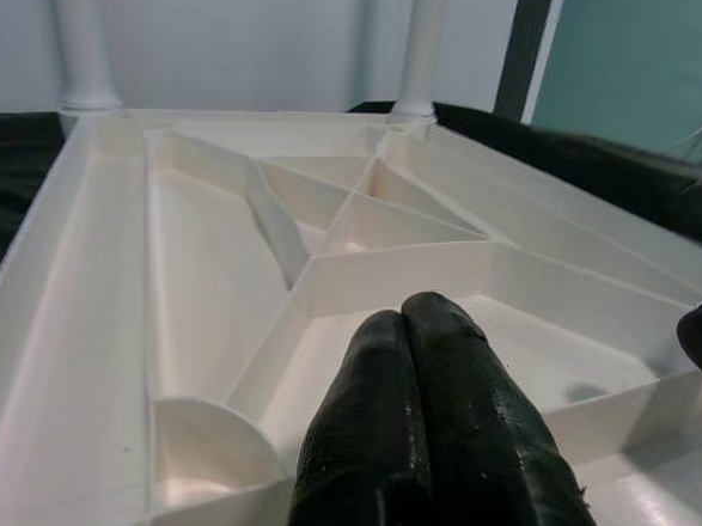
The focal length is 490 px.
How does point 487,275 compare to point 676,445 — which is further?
point 487,275

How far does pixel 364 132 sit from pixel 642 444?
0.38 meters

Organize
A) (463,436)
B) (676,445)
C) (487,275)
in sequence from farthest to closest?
(487,275) > (676,445) > (463,436)

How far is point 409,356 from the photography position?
0.253 ft

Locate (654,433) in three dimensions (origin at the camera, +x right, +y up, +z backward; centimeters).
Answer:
(9.7, -5.5, -15.2)

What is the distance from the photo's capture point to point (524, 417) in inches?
2.44

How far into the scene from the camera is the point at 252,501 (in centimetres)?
9.1

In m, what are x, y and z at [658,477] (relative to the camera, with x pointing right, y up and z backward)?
(0.092, -0.065, -0.142)

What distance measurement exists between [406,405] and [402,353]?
1.3 centimetres

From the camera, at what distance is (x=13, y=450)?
0.418ft

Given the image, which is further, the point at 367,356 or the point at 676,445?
the point at 676,445

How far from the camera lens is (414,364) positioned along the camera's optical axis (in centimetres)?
7.7

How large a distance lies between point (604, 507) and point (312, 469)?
0.367 feet

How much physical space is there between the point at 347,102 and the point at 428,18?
0.30m

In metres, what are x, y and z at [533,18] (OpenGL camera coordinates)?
(0.310, 0.414, -0.818)

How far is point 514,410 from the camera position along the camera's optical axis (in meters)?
0.06

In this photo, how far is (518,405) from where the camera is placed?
6.3 cm

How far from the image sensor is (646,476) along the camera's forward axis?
0.467ft

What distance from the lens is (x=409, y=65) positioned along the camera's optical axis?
1.683 ft

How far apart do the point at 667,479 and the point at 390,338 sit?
120 mm

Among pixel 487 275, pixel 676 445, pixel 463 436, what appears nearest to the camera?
pixel 463 436
